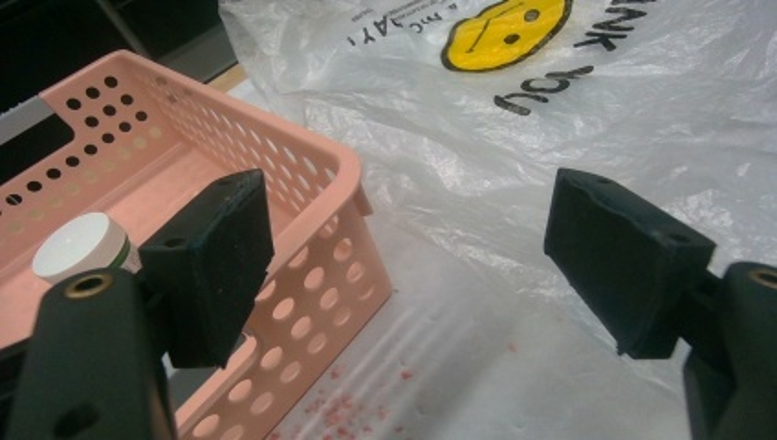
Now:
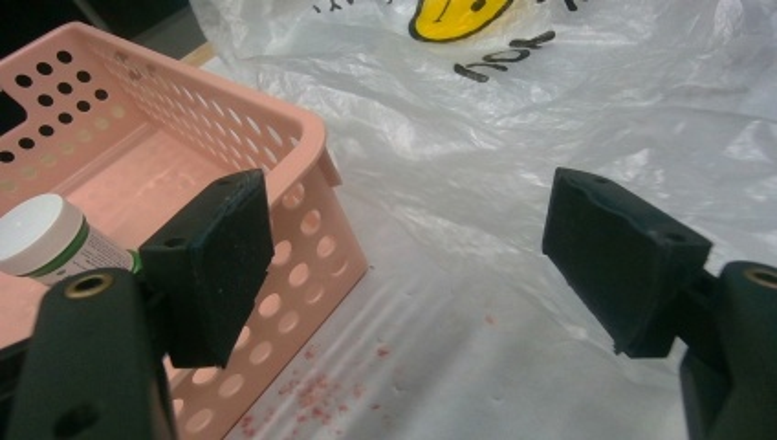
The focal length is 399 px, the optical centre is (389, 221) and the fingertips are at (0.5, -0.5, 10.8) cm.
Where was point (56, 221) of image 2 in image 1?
[103, 238]
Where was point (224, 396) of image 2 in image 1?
[255, 413]
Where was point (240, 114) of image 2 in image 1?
[276, 143]
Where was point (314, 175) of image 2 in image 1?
[347, 206]
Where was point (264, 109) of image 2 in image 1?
[297, 138]
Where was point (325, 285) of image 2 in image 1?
[352, 308]
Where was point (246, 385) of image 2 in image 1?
[275, 403]
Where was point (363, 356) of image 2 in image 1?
[388, 378]
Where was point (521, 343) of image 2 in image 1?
[542, 372]
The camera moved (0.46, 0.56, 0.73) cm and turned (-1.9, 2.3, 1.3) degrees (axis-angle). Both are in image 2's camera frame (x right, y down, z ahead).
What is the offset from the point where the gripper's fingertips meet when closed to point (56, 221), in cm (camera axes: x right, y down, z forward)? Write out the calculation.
In image 1: (103, 238)
Lens distortion: small
Corrected for the turn = (103, 238) rotated by (1.9, -2.3, -1.3) degrees = (79, 232)
Parallax in x = 79 − 56 = 23 px
Pixels from centre = 79 − 389 = -310 px
Depth = (focal length × move right − pixels from centre × move ahead) / parallax = (399 × 0.46 − (-310) × 0.73) / 23 = (183.54 − (-226.3)) / 23 = 409.84 / 23 = 17.8 cm
Right of the camera = (x − centre x) × depth / focal length = (56 − 389) × 17.8 / 399 = -14.9 cm
Down from the camera = (y − centre y) × depth / focal length = (221 − 221) × 17.8 / 399 = 0.0 cm
Offset = (right, down, depth) − fingertips = (-14.9, 0.0, 17.8) − (0.5, -0.5, 10.8) = (-15.4, 0.5, 7.0) cm
Between the fingers? no
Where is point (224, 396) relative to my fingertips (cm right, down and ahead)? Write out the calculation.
In image 1: (255, 413)
Lens distortion: small
Corrected for the turn = (255, 413) rotated by (1.9, -2.3, -1.3) degrees = (243, 403)
Parallax in x = 243 − 224 = 19 px
Pixels from centre = 243 − 389 = -146 px
Depth = (focal length × move right − pixels from centre × move ahead) / parallax = (399 × 0.46 − (-146) × 0.73) / 19 = (183.54 − (-106.58)) / 19 = 290.12 / 19 = 15.3 cm
Right of the camera = (x − centre x) × depth / focal length = (224 − 389) × 15.3 / 399 = -6.3 cm
Down from the camera = (y − centre y) × depth / focal length = (396 − 221) × 15.3 / 399 = 6.7 cm
Offset = (right, down, depth) − fingertips = (-6.3, 6.7, 15.3) − (0.5, -0.5, 10.8) = (-6.8, 7.2, 4.5) cm
Between the fingers? no
